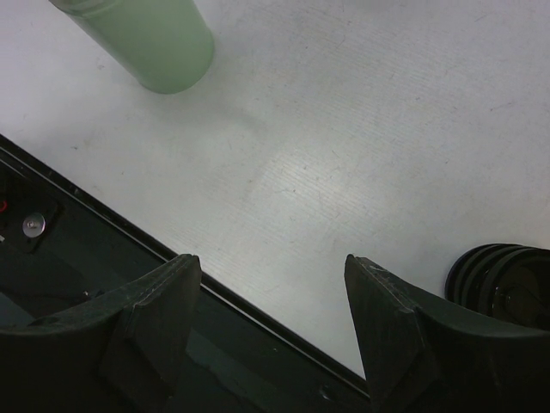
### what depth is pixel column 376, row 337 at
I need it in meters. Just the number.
0.112

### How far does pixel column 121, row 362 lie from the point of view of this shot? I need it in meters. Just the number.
0.080

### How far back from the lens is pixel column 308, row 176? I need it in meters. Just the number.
0.353

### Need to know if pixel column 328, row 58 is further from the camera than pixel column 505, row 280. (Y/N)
Y

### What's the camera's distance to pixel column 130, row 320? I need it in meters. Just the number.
0.084

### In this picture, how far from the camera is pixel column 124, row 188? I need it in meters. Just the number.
0.389

